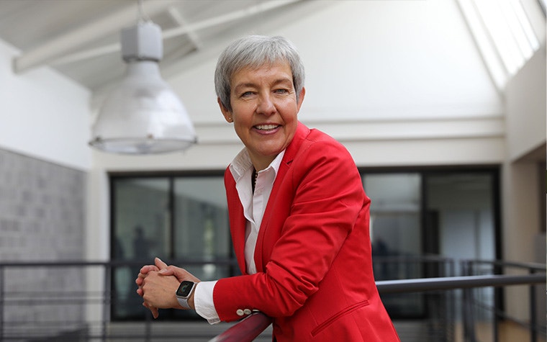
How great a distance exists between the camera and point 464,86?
6.25m

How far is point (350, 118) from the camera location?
6258 millimetres

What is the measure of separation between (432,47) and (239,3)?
149cm

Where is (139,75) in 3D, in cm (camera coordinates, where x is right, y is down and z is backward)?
(-66, -46, -356)

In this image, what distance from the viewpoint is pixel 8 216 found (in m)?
4.89

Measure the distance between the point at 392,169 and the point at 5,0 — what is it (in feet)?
11.9

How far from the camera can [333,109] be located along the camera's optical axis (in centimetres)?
629

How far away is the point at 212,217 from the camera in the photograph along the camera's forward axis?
21.9 ft

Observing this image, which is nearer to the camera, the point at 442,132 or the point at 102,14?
the point at 102,14

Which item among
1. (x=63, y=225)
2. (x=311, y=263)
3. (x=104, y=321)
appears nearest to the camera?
(x=311, y=263)

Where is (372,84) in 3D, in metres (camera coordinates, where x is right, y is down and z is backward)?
(0.85, -0.74, -6.25)

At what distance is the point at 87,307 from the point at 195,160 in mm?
1603

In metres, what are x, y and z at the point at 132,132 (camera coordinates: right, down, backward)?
(-0.64, -0.17, -3.33)

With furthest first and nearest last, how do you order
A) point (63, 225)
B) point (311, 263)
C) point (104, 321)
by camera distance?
1. point (63, 225)
2. point (104, 321)
3. point (311, 263)

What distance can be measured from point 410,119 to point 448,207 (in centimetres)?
92

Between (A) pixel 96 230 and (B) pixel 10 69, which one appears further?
(A) pixel 96 230

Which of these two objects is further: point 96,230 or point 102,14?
point 96,230

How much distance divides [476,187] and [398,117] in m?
1.01

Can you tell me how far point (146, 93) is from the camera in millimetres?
3475

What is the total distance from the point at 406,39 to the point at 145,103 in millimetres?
2875

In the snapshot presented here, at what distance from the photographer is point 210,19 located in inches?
207

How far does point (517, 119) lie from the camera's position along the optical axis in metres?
5.73

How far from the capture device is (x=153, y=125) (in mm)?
3342
